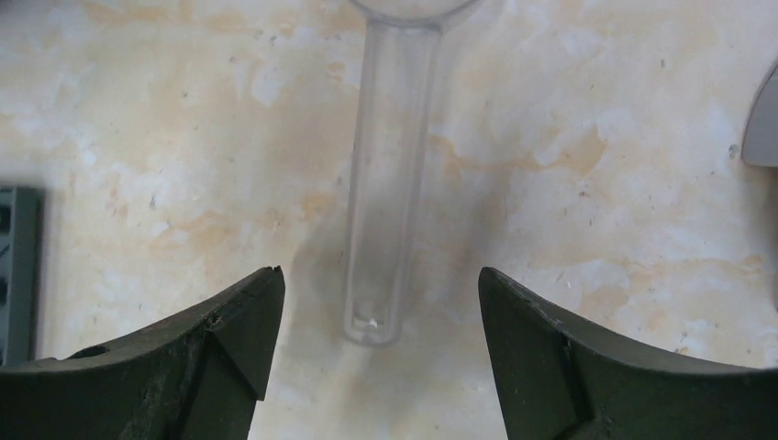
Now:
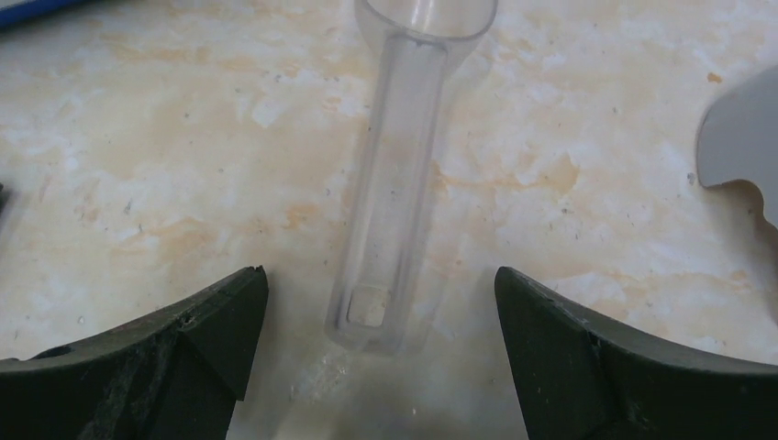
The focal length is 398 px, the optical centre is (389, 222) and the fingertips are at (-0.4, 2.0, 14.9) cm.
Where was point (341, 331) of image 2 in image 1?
[348, 328]
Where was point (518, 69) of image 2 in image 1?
[553, 8]
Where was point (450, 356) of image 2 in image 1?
[460, 338]
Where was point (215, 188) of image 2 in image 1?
[229, 179]
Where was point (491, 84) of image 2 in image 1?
[517, 33]
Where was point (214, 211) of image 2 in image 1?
[232, 204]
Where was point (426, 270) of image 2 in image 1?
[437, 260]
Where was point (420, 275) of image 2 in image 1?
[432, 264]
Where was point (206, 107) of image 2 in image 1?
[203, 83]
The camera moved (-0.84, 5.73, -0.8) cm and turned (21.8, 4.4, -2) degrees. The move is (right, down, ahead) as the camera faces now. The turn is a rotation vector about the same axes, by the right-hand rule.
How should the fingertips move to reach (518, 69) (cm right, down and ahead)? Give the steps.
Match in image 1: (553, 8)
Lens distortion: small
Corrected for the turn = (553, 8) rotated by (-21.8, -4.4, 2) degrees = (506, 184)
Parallax in y = 184 - 69 = 115 px
Pixels from centre = 184 - 222 = -38 px
Depth = (focal length · move down - pixels from centre · move ahead) / parallax = (398 · 5.73 - (-38) · (-0.8)) / 115 = (2280.54 - 30.4) / 115 = 2250.14 / 115 = 19.6 cm
Right of the camera = (x - centre x) · depth / focal length = (518 - 389) · 19.6 / 398 = 6.4 cm
Down from the camera = (y - centre y) · depth / focal length = (69 - 222) · 19.6 / 398 = -7.5 cm
From the fingertips = (right, down, depth) - fingertips = (6.4, -7.5, 19.6) - (-0.4, 2.0, 14.9) = (6.8, -9.5, 4.7) cm
Between the fingers? no
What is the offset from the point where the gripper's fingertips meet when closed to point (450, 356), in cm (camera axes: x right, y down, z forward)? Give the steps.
Match in image 1: (460, 338)
Lens distortion: small
Corrected for the turn = (460, 338) rotated by (-21.8, -4.4, 2) degrees = (432, 533)
Parallax in y = 533 - 356 = 177 px
Pixels from centre = 533 - 222 = 311 px
Depth = (focal length · move down - pixels from centre · move ahead) / parallax = (398 · 5.73 - 311 · (-0.8)) / 177 = (2280.54 - (-248.8)) / 177 = 2529.34 / 177 = 14.3 cm
Right of the camera = (x - centre x) · depth / focal length = (450 - 389) · 14.3 / 398 = 2.2 cm
Down from the camera = (y - centre y) · depth / focal length = (356 - 222) · 14.3 / 398 = 4.8 cm
From the fingertips = (right, down, depth) - fingertips = (2.2, 4.8, 14.3) - (-0.4, 2.0, 14.9) = (2.6, 2.8, -0.6) cm
Between the fingers? maybe
